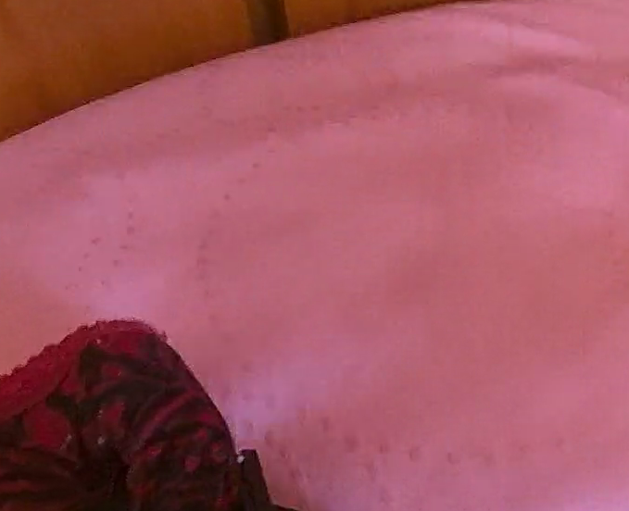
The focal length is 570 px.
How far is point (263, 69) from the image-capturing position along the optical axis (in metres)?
0.285

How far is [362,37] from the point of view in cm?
30.4

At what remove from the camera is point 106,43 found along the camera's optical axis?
11.54 inches

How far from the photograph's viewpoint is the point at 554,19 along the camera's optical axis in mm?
318

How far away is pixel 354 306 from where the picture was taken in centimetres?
17.3

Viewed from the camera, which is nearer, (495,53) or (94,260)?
(94,260)

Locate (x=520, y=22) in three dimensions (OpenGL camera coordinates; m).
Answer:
(0.132, 0.142, -0.314)

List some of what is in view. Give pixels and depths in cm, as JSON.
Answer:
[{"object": "pink sheet", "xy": [550, 287], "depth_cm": 17.3}]

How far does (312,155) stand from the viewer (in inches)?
8.94

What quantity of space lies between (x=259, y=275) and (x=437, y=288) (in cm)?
5.7

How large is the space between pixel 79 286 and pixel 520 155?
17.6cm

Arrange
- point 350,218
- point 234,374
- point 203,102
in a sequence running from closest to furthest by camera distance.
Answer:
1. point 234,374
2. point 350,218
3. point 203,102

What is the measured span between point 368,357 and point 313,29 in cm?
24.8

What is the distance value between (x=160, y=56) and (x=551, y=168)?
0.728ft

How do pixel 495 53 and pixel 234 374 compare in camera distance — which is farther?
pixel 495 53

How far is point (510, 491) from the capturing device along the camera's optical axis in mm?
129

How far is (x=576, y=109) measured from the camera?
24.2cm

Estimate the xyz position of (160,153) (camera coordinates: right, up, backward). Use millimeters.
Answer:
(-64, 45, -237)
